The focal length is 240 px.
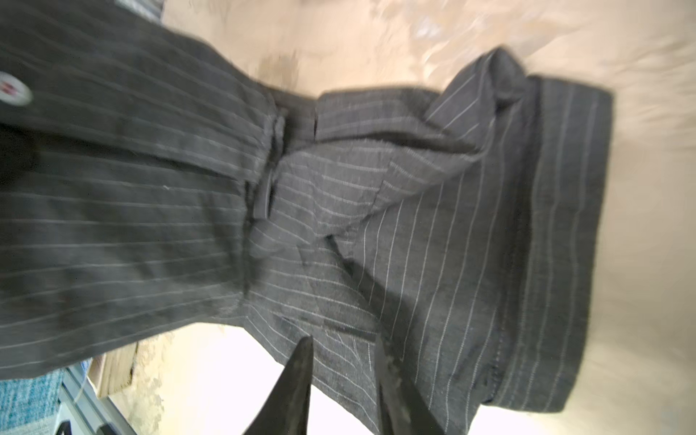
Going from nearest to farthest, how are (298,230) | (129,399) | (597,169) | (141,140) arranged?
(597,169) → (141,140) → (298,230) → (129,399)

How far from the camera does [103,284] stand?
15.7cm

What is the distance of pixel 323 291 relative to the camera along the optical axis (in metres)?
0.187

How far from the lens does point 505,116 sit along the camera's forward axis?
0.157m

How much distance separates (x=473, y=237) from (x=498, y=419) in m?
0.101

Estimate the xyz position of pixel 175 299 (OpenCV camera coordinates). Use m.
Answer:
(-0.131, 0.062, 0.190)

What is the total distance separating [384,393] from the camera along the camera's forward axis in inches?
2.94

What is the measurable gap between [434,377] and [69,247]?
0.229 meters

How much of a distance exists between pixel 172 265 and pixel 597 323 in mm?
270

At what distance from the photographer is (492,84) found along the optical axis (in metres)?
0.155

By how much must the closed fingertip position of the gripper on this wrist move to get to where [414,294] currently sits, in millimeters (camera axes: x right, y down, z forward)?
(47, -1, 67)

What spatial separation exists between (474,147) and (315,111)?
0.152 m

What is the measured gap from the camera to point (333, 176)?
0.188 m

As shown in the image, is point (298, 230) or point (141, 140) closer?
point (141, 140)

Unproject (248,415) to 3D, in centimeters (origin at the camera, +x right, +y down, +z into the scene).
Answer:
(-9.4, 18.4, 23.9)

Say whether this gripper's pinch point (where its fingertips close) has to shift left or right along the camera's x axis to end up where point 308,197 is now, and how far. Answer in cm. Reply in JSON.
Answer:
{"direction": "left", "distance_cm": 3.0}

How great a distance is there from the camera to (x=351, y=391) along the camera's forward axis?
170 mm

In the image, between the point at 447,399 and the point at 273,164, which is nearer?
the point at 447,399

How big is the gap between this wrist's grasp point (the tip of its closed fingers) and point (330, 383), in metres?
0.107

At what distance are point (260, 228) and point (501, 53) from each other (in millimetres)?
226

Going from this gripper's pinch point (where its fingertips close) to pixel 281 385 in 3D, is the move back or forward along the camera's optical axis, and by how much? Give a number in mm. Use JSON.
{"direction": "back", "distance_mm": 26}

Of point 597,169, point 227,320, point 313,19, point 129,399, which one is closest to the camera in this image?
point 597,169

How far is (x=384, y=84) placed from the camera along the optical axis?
217 millimetres

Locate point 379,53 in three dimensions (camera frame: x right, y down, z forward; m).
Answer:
(0.032, -0.139, 0.224)

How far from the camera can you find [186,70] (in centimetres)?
17.5

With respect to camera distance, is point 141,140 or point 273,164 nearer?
point 141,140

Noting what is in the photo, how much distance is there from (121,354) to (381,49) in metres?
0.495
